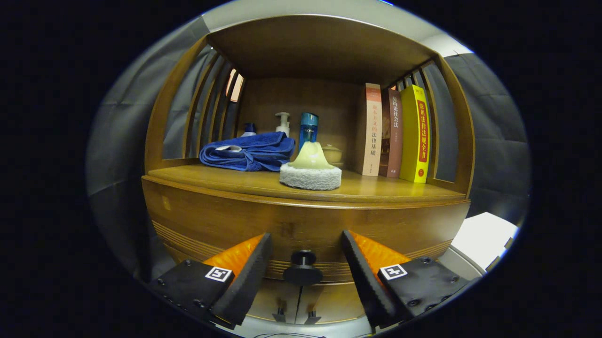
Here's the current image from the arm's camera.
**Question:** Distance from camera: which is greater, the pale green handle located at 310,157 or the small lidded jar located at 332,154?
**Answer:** The small lidded jar

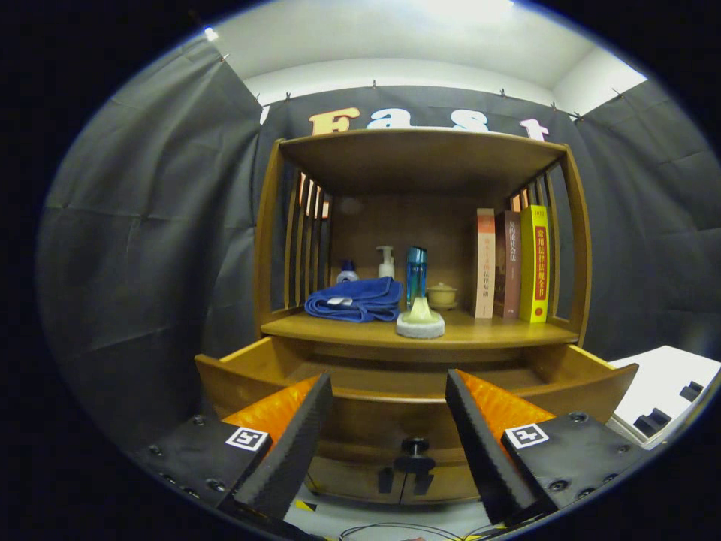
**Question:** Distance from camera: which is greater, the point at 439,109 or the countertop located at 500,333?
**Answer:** The point at 439,109

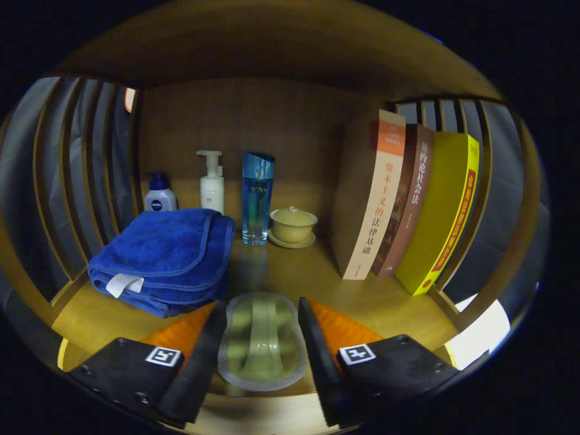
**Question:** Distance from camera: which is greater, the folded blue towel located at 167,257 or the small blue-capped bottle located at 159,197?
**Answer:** The small blue-capped bottle

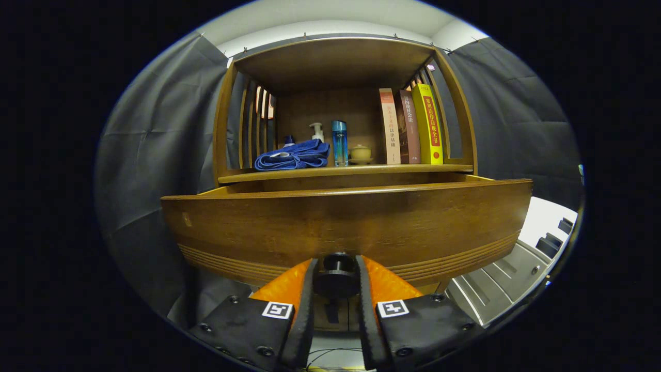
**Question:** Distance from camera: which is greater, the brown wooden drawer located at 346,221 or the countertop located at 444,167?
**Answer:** The countertop

